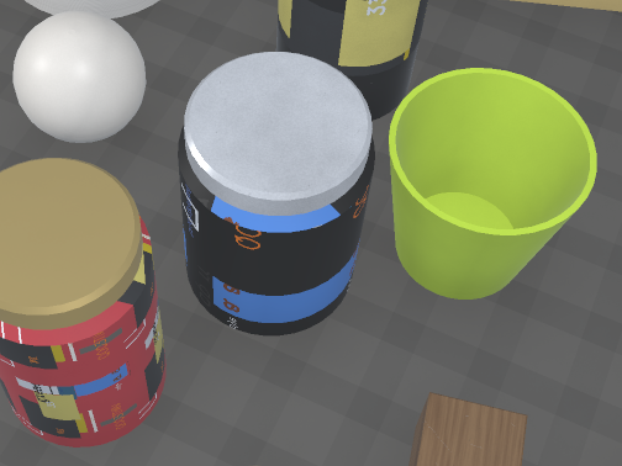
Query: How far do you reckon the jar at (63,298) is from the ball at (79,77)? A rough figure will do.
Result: About 7 inches
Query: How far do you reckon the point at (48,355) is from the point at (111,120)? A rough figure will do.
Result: About 7 inches
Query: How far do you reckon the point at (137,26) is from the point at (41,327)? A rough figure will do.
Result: About 11 inches
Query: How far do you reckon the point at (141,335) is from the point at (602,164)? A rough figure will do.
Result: About 11 inches
